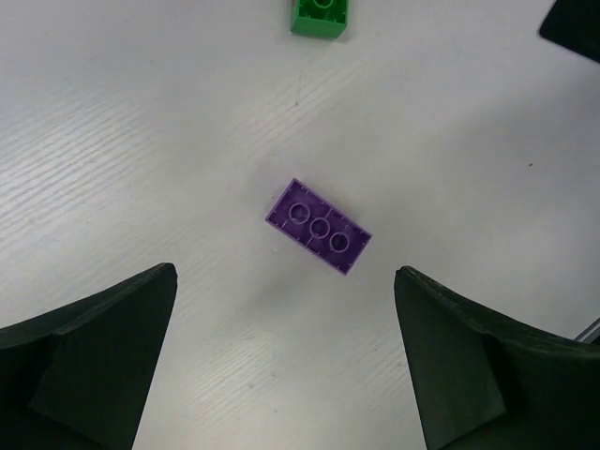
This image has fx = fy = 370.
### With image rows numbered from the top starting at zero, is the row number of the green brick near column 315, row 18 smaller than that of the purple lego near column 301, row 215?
yes

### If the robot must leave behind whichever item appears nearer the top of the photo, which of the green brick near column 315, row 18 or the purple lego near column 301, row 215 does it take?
the purple lego

